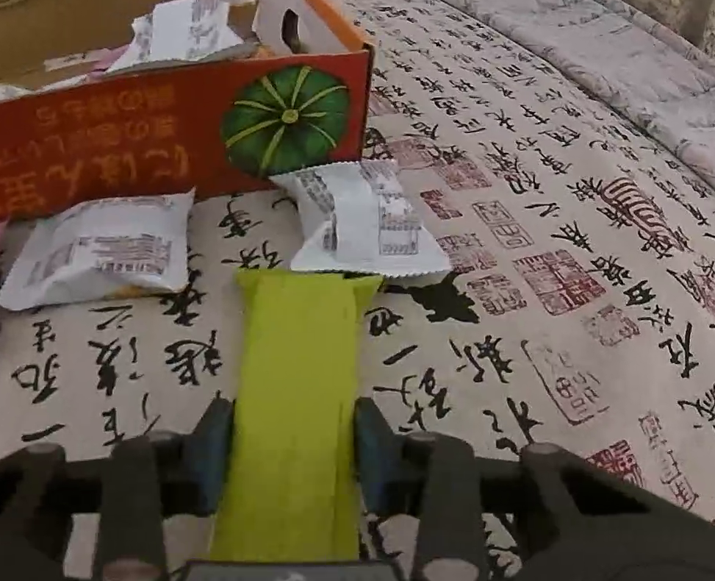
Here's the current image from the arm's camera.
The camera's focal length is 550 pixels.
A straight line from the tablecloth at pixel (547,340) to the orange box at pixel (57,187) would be 22 centimeters long.
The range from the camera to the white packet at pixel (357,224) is 21 centimeters.
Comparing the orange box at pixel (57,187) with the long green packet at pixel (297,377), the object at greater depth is the orange box.
